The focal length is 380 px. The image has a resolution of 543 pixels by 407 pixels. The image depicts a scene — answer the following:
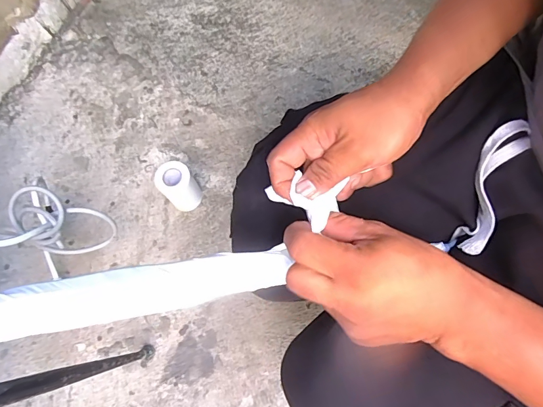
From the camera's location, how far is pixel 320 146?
31.7 cm

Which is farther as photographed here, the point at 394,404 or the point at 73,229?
the point at 73,229

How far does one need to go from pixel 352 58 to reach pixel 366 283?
81.4 cm

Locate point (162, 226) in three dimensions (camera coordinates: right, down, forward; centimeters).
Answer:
(-21.2, 4.4, 74.4)

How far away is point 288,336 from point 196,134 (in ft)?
1.467

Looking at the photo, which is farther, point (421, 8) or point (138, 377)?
point (421, 8)

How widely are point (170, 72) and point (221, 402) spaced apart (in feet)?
2.264

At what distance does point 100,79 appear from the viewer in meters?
0.865

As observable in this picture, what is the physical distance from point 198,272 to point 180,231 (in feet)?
1.468

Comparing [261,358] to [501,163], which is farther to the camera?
[261,358]

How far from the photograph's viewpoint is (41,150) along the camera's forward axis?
0.804 m

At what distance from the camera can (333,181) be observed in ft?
1.029

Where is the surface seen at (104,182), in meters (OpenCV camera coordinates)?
(-0.339, -0.043, 0.779)

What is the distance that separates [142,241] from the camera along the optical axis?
2.413ft

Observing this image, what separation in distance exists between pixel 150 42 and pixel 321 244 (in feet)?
2.702

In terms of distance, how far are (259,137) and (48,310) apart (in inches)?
23.77

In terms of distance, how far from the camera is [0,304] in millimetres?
242

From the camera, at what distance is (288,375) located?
392mm

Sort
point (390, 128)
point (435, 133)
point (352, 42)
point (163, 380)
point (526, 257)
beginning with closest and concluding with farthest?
1. point (390, 128)
2. point (526, 257)
3. point (435, 133)
4. point (163, 380)
5. point (352, 42)

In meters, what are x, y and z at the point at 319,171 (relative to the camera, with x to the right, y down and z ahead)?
(0.039, -0.026, 0.312)

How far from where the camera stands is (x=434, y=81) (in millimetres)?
300

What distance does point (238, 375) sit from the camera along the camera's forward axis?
653 millimetres

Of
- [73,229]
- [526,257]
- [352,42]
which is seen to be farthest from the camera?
[352,42]
